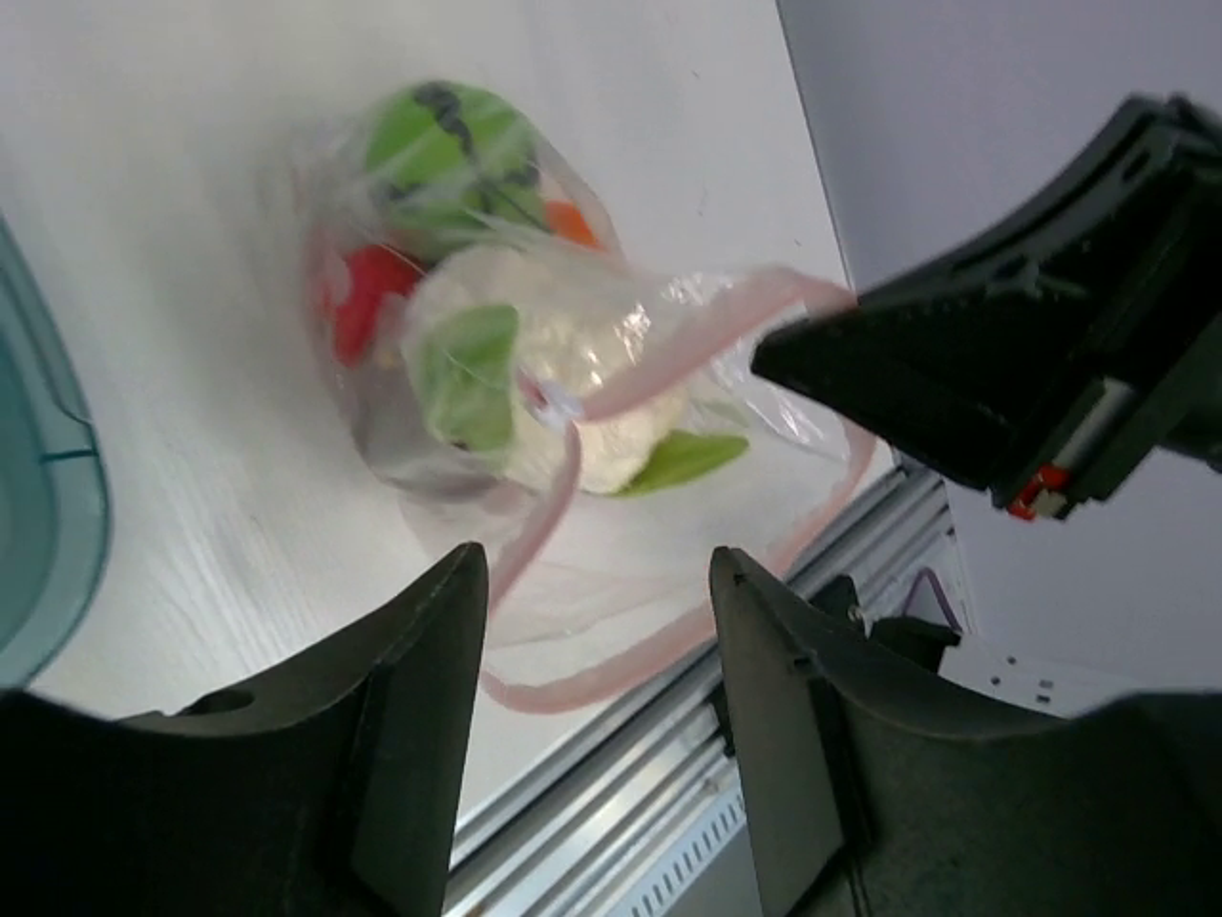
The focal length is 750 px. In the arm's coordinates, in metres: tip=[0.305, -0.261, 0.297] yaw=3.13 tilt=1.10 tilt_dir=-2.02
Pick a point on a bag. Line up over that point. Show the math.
Bag: at (604, 486)
Where the gripper would land: (243, 532)
Offset right in the image: about 0.087 m
Offset up in the image: about 0.021 m
Image right, in the arm's axes = (cos(yaw), sin(yaw)) = (cos(3.13), sin(3.13)) = (-1.000, 0.012)
Image up, in the arm's axes = (-sin(yaw), cos(yaw)) = (-0.012, -1.000)
Move = offset right * image right + offset up * image up = 0.087 * (-1.000, 0.012) + 0.021 * (-0.012, -1.000) = (-0.087, -0.020) m
Target = tip + move = (0.305, -0.261) + (-0.087, -0.020) = (0.218, -0.281) m
Distance to move = sqrt((-0.087)^2 + (-0.020)^2) = 0.089 m
Lined up already (within 0.02 m)? 0.089 >= 0.02, so no
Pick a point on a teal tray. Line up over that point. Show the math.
Teal tray: at (52, 486)
Where the gripper would land: (243, 532)
Offset right in the image: about -0.081 m
Offset up in the image: about 0.017 m
Image right, in the arm's axes = (cos(yaw), sin(yaw)) = (cos(3.13), sin(3.13)) = (-1.000, 0.012)
Image up, in the arm's axes = (-sin(yaw), cos(yaw)) = (-0.012, -1.000)
Move = offset right * image right + offset up * image up = -0.081 * (-1.000, 0.012) + 0.017 * (-0.012, -1.000) = (0.081, -0.018) m
Target = tip + move = (0.305, -0.261) + (0.081, -0.018) = (0.386, -0.279) m
Distance to move = sqrt(0.081^2 + (-0.018)^2) = 0.083 m
Lined up already (within 0.02 m)? 0.083 >= 0.02, so no
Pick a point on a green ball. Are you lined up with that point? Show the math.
Green ball: at (451, 163)
Where the gripper would land: (243, 532)
Offset right in the image: about 0.050 m
Offset up in the image: about 0.163 m
Image right, in the arm's axes = (cos(yaw), sin(yaw)) = (cos(3.13), sin(3.13)) = (-1.000, 0.012)
Image up, in the arm's axes = (-sin(yaw), cos(yaw)) = (-0.012, -1.000)
Move = offset right * image right + offset up * image up = 0.050 * (-1.000, 0.012) + 0.163 * (-0.012, -1.000) = (-0.052, -0.162) m
Target = tip + move = (0.305, -0.261) + (-0.052, -0.162) = (0.253, -0.423) m
Distance to move = sqrt((-0.052)^2 + (-0.162)^2) = 0.170 m
Lined up (within 0.02 m)? 0.170 >= 0.02, so no
